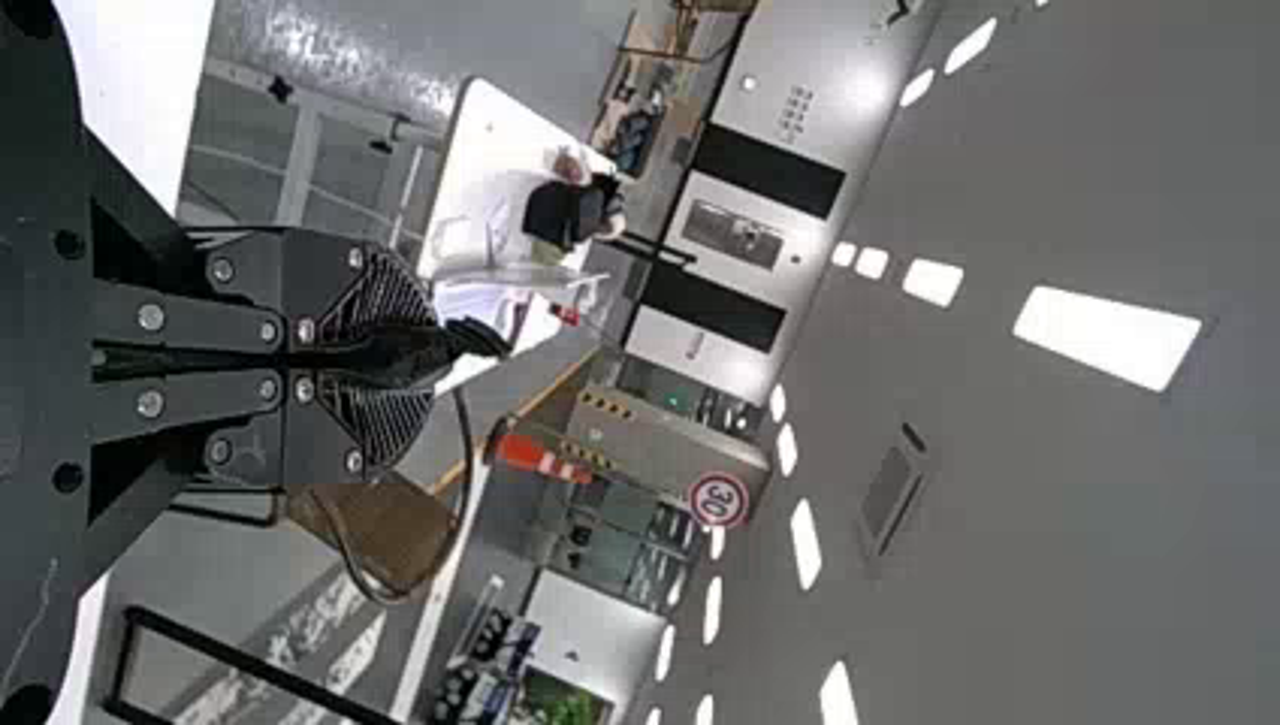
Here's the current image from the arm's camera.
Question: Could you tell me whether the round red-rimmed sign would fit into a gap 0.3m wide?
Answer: no

